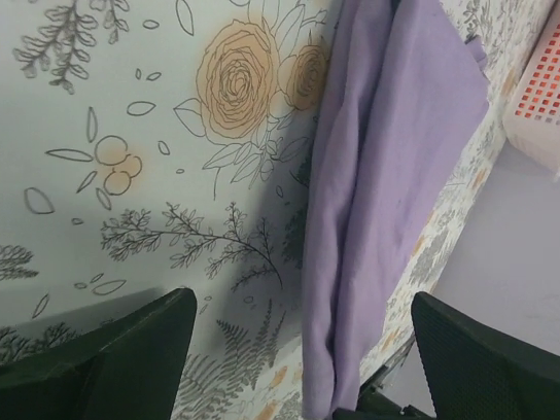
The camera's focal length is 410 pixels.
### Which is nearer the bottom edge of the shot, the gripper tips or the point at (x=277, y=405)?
the point at (x=277, y=405)

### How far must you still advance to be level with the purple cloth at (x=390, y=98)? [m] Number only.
0.070

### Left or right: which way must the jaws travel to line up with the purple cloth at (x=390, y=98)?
right

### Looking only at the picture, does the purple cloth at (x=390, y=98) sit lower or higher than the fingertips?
higher

